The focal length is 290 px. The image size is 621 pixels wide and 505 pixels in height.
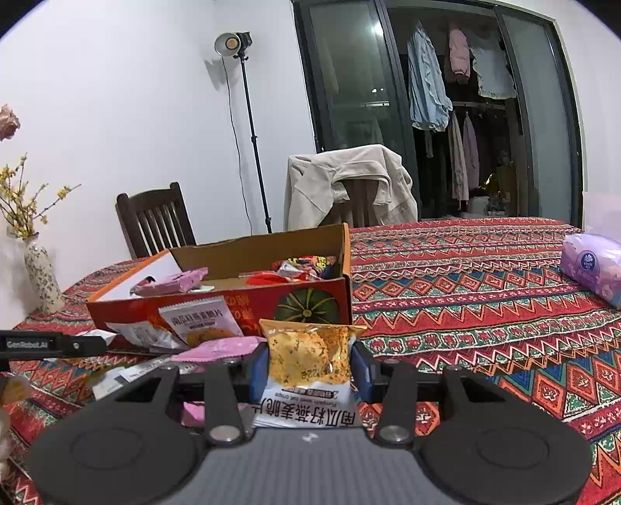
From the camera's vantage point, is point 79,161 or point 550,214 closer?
point 79,161

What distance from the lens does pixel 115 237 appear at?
2.704 feet

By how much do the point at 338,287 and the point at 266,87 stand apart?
6.190ft

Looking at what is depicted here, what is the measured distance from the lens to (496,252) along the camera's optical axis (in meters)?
0.419

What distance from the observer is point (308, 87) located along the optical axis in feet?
5.424

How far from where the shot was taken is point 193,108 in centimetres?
128.8

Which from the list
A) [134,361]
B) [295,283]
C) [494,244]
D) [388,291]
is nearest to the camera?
[295,283]

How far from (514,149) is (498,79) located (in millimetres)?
1182

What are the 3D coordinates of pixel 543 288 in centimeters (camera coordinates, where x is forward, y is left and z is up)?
(27.9, -29.5, -1.0)

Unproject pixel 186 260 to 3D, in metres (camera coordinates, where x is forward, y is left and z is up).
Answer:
(0.483, 0.224, 0.035)

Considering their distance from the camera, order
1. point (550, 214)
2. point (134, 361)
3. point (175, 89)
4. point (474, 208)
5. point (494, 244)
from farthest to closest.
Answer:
point (474, 208), point (550, 214), point (175, 89), point (494, 244), point (134, 361)

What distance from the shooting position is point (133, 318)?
0.890 ft

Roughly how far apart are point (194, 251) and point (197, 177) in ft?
3.514

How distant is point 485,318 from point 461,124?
125.30 inches

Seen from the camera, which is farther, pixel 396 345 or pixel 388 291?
pixel 388 291

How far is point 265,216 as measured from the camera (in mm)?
1863

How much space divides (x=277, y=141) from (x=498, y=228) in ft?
5.125

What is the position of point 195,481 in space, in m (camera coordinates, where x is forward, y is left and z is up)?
(0.039, 0.021, -0.036)

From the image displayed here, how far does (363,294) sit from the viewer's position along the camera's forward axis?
353mm

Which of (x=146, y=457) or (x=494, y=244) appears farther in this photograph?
(x=494, y=244)

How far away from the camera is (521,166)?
2.663 m

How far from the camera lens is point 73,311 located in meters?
0.445

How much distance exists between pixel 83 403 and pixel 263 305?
0.222m
